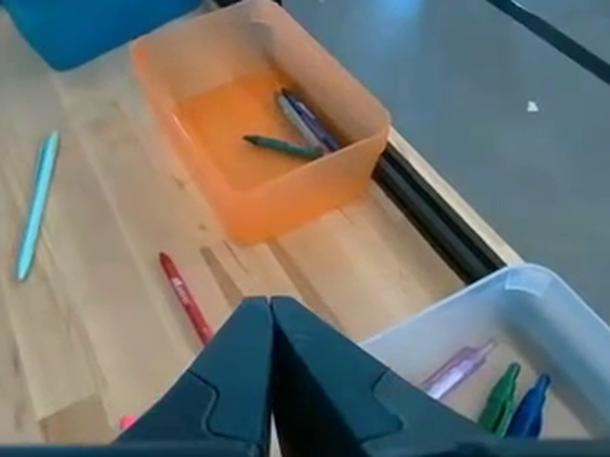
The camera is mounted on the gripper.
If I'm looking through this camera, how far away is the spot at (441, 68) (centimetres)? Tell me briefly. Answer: From where the picture was taken, the spot at (441, 68) is about 190.7 centimetres away.
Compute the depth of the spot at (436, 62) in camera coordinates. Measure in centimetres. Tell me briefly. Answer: From where the picture was taken, the spot at (436, 62) is about 192.5 centimetres away.
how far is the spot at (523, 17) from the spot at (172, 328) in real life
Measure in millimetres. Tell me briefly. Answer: Going straight from the spot at (172, 328) to the spot at (523, 17) covers 2042 millimetres.
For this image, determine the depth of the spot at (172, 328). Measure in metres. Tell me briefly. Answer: The z-distance from the camera to the spot at (172, 328) is 0.371 metres.
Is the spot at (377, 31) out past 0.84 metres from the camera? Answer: Yes
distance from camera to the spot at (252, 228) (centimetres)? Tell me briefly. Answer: The distance from the camera to the spot at (252, 228) is 39.9 centimetres.
